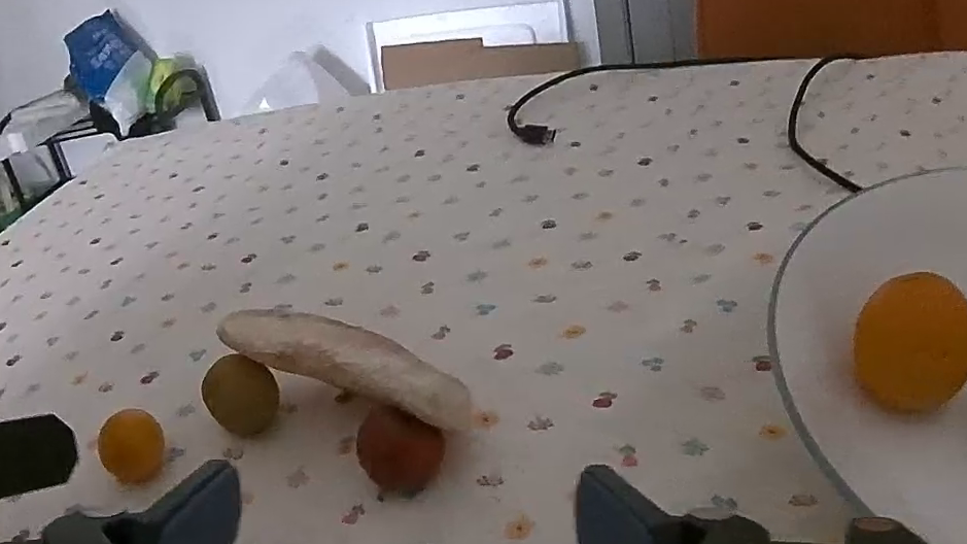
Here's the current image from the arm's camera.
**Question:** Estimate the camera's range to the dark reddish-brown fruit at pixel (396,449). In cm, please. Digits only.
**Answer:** 21

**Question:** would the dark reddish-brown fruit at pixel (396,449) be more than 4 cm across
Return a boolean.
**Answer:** false

